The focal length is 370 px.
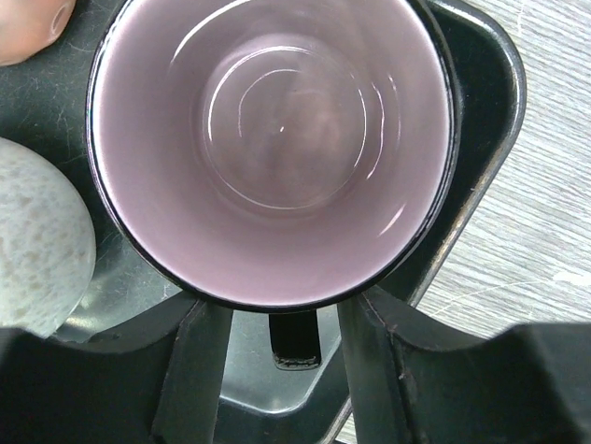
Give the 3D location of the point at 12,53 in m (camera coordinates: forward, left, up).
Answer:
(0.139, 0.109, 0.065)

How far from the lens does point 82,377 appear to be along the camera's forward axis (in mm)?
47

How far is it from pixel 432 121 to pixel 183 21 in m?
0.07

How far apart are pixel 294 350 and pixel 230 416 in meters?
0.12

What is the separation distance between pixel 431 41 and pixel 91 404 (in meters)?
0.10

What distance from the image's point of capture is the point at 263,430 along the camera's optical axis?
0.21 metres

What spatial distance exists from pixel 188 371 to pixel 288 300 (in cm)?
2.9

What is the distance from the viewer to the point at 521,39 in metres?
0.16

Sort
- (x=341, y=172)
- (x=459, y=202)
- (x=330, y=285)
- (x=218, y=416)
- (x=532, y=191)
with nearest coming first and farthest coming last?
(x=330, y=285) < (x=341, y=172) < (x=459, y=202) < (x=532, y=191) < (x=218, y=416)

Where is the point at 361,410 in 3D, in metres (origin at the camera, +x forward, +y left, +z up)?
(0.101, -0.018, -0.052)

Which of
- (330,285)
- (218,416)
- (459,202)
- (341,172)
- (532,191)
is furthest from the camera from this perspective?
(218,416)

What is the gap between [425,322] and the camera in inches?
3.32

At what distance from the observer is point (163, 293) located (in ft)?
0.64

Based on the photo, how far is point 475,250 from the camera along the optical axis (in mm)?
186

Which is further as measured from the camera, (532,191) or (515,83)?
(532,191)

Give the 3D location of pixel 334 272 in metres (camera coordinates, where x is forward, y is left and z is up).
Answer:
(0.098, -0.010, -0.013)

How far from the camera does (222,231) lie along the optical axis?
0.373ft

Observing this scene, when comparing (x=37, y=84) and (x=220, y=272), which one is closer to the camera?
(x=220, y=272)

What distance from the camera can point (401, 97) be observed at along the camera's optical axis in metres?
0.10

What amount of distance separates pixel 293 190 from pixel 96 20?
0.12m

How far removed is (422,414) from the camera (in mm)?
61

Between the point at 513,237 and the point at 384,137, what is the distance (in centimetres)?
11.3

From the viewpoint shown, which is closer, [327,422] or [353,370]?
[353,370]
